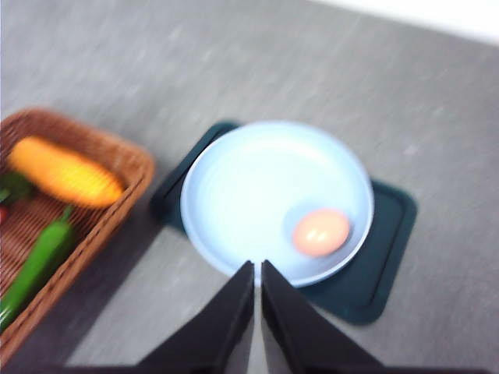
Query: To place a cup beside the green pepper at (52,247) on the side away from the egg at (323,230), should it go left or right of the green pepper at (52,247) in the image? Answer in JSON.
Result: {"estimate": "left"}
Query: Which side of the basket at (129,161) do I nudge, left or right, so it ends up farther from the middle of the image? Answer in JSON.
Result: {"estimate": "right"}
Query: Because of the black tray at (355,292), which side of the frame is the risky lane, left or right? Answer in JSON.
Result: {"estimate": "right"}
